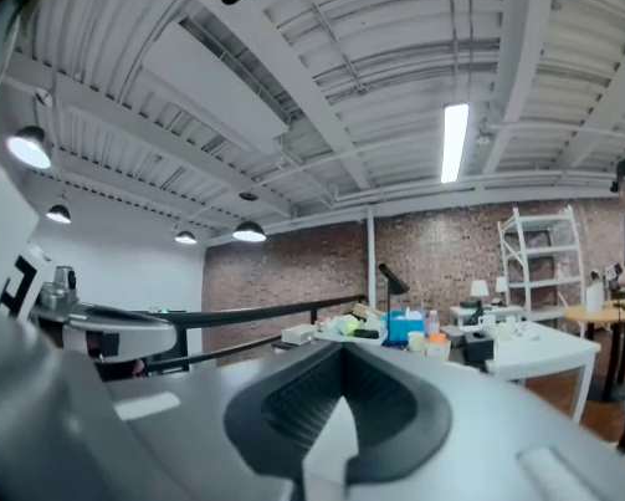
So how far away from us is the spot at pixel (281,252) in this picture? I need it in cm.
~425.3 cm.
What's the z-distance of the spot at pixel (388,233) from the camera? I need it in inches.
~119.2 in.
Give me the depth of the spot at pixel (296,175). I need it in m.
~2.634 m.
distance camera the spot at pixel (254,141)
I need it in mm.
~1899 mm.
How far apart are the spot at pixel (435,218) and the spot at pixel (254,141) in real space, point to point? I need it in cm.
~284.2 cm.
